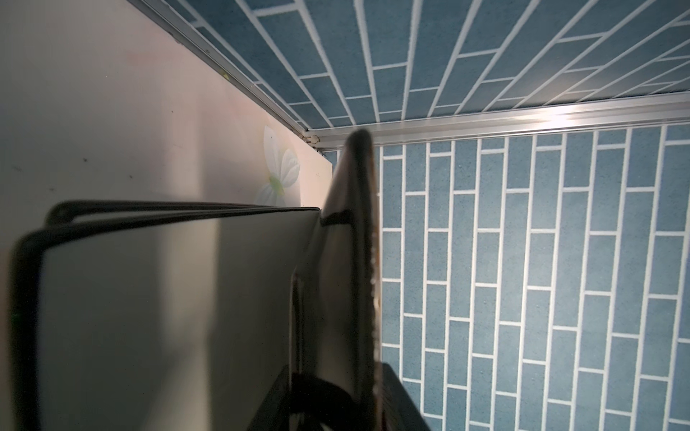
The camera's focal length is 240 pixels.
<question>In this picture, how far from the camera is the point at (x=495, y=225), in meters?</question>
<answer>0.419 m</answer>
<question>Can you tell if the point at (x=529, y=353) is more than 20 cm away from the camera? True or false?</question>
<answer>True</answer>
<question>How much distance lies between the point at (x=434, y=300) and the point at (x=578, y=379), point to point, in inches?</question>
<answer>10.2 in</answer>
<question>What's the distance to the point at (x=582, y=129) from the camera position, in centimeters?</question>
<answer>38.0 cm</answer>
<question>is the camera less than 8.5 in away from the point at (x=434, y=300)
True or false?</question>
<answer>False</answer>
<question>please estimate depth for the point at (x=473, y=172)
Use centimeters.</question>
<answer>42.0 cm</answer>
